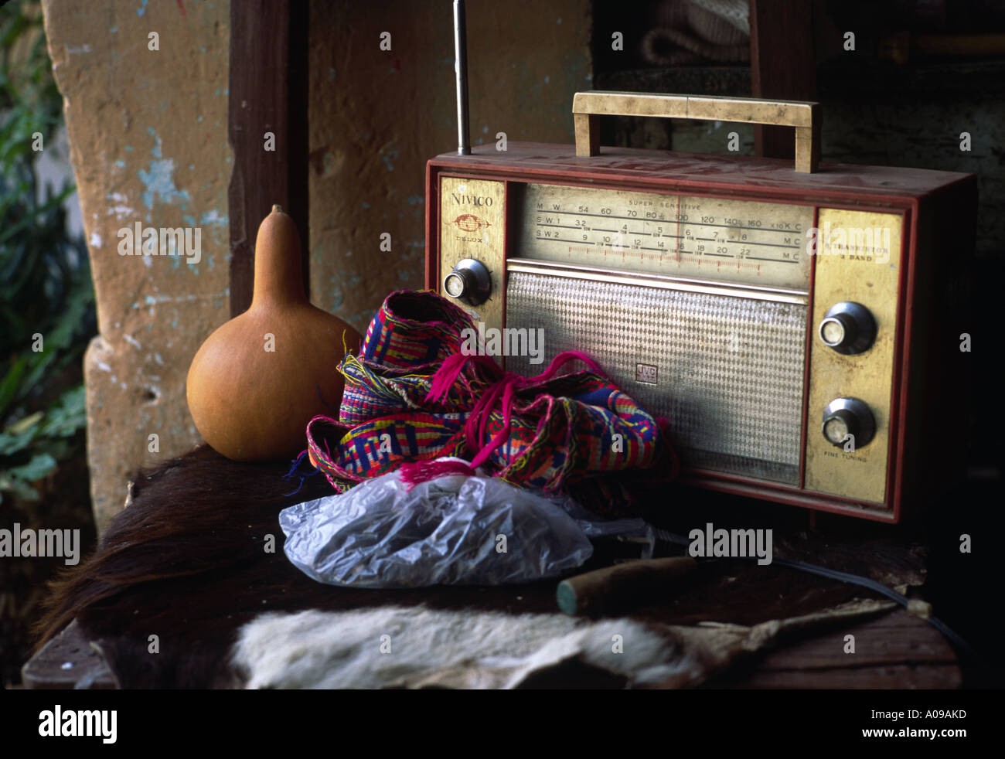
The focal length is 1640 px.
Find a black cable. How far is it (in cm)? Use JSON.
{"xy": [840, 576], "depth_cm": 85.3}
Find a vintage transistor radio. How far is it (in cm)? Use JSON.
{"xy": [732, 297], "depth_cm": 89.2}
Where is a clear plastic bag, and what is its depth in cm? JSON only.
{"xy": [433, 535], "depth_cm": 85.0}
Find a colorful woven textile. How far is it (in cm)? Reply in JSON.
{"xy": [482, 414], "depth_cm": 89.7}
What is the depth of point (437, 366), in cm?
92.8
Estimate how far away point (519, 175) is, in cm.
94.0
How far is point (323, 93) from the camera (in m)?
1.199
